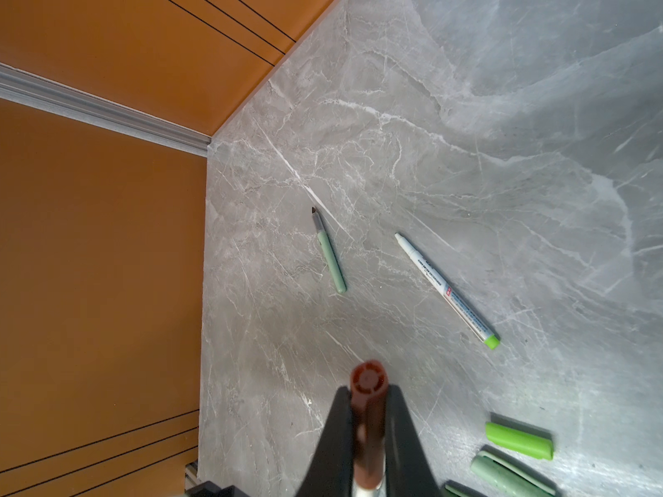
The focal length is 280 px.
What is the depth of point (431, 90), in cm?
27.7
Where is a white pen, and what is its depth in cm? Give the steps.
Pixel: (471, 318)
Opposite edges: (395, 235), (496, 346)
Apparent size = √((496 - 395)² + (346 - 235)²) = 150 px
True size ≈ 12.8 cm
Distance = focal length · true size / apparent size = 280 · 12.8 / 150 = 23.9 cm
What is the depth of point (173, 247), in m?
0.66
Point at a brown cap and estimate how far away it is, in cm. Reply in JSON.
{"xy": [369, 375], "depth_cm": 8.6}
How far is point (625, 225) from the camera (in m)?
0.17
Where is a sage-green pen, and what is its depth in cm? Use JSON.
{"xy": [316, 216], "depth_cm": 37.0}
